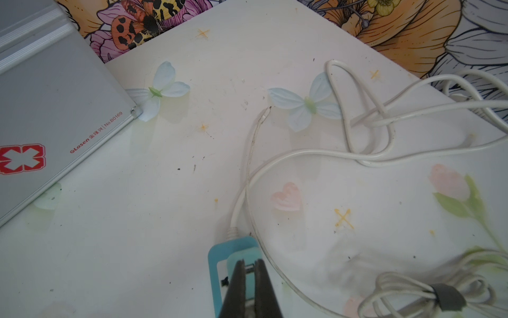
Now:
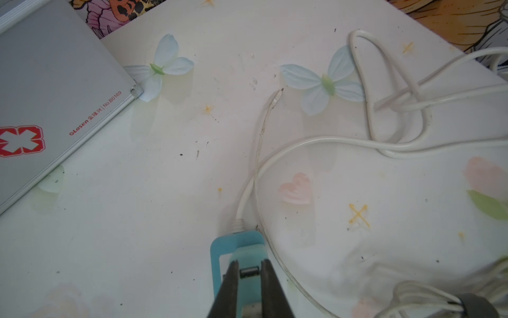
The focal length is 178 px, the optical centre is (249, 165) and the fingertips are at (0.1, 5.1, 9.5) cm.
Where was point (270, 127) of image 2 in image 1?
[260, 140]
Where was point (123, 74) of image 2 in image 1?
[125, 96]
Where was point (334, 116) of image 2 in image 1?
[317, 132]
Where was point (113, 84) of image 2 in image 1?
[115, 105]
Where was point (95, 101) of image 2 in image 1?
[98, 120]
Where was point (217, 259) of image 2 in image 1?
[214, 265]
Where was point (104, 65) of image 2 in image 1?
[109, 88]
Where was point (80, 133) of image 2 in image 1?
[80, 151]
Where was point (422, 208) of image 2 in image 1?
[396, 210]
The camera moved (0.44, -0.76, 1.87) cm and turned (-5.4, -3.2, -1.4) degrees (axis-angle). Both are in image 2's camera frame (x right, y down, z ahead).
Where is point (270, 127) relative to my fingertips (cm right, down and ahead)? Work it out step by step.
Match in image 1: (260, 140)
Lens distortion: small
With the camera's turn undone = (260, 140) rotated by (5.4, 3.2, 1.4) degrees = (271, 123)
Disparity in y = 123 - 127 = -4 px, too small to triangulate
Depth by eye ≈ 22.2 cm
Right of the camera ≈ 2.7 cm
Down from the camera ≈ -4.5 cm
From the fingertips = (right, down, depth) - fingertips = (2.7, -4.5, 22.2) - (0.1, 5.1, 9.5) = (2.6, -9.6, 12.7) cm
Would closing now pinch that exact spot? no
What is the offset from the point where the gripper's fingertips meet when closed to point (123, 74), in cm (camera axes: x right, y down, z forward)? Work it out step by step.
Match in image 1: (125, 96)
Lens distortion: small
With the camera's turn undone = (125, 96) rotated by (5.4, 3.2, 1.4) degrees = (136, 76)
Disparity in x = 136 - 123 = 13 px
Pixels from centre = 136 - 249 = -113 px
Depth = (focal length × move right - pixels from centre × move ahead) / disparity = (178 × 0.44 - (-113) × 1.87) / 13 = (78.32 - (-211.31)) / 13 = 289.63 / 13 = 22.3 cm
Right of the camera ≈ -15.8 cm
Down from the camera ≈ -10.6 cm
From the fingertips = (right, down, depth) - fingertips = (-15.8, -10.6, 22.3) - (0.1, 5.1, 9.5) = (-15.9, -15.7, 12.8) cm
Would closing now pinch that exact spot? no
